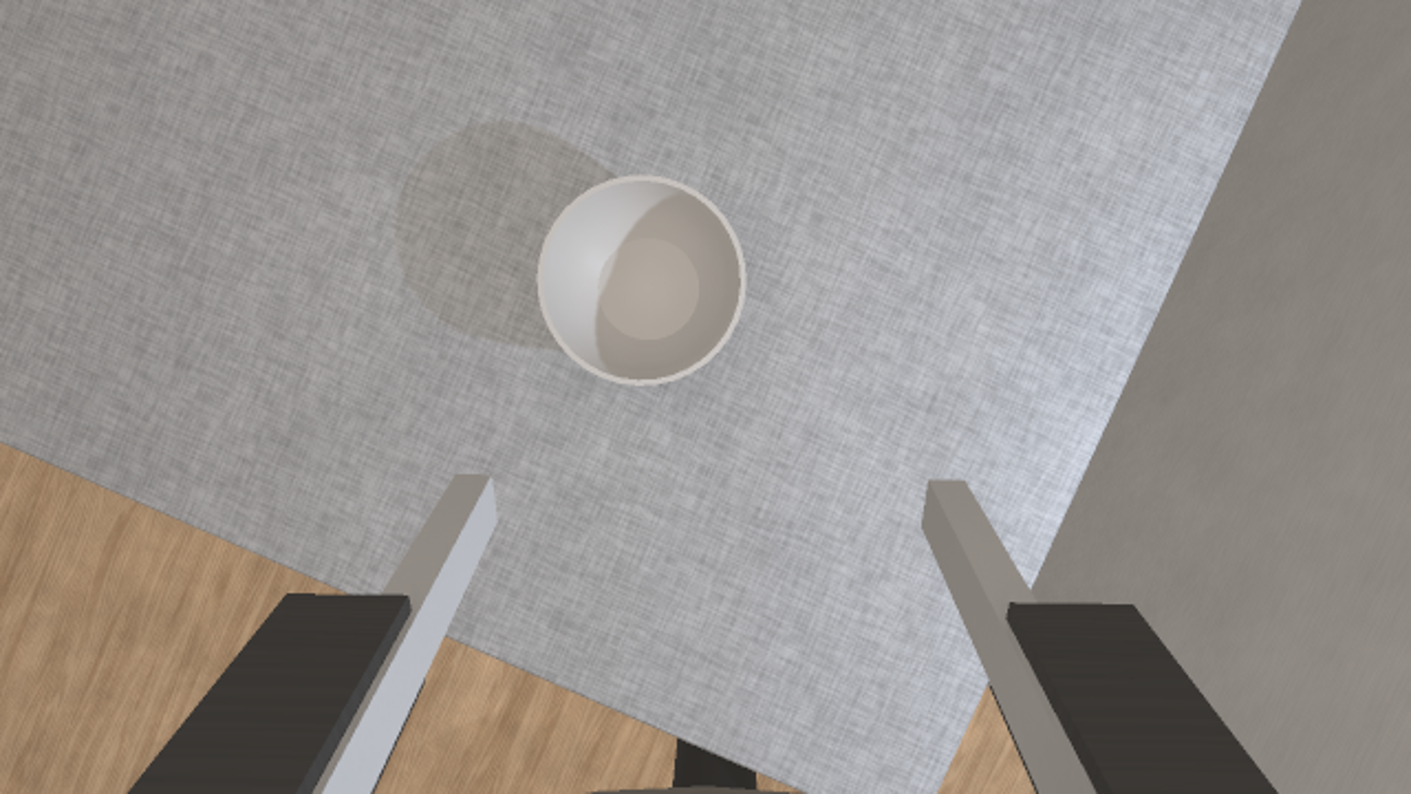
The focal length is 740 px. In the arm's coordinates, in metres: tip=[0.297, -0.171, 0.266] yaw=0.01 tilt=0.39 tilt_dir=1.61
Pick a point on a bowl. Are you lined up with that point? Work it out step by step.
Bowl: at (642, 281)
Going straight down, the gripper lands at: (715, 409)
Error right in the picture ≈ -0.042 m
Error up in the picture ≈ 0.073 m
Picture right, in the arm's axes = (cos(yaw), sin(yaw)) = (cos(0.01), sin(0.01)) = (1.000, 0.010)
Picture up, in the arm's axes = (-sin(yaw), cos(yaw)) = (-0.010, 1.000)
Move = error right × picture right + error up × picture up = -0.042 × (1.000, 0.010) + 0.073 × (-0.010, 1.000) = (-0.043, 0.073) m
Target = tip + move = (0.297, -0.171) + (-0.043, 0.073) = (0.254, -0.098) m
Distance to move = √((-0.043)² + 0.073²) = 0.085 m
Lined up (within 0.02 m)? 0.085 ≥ 0.02, so no
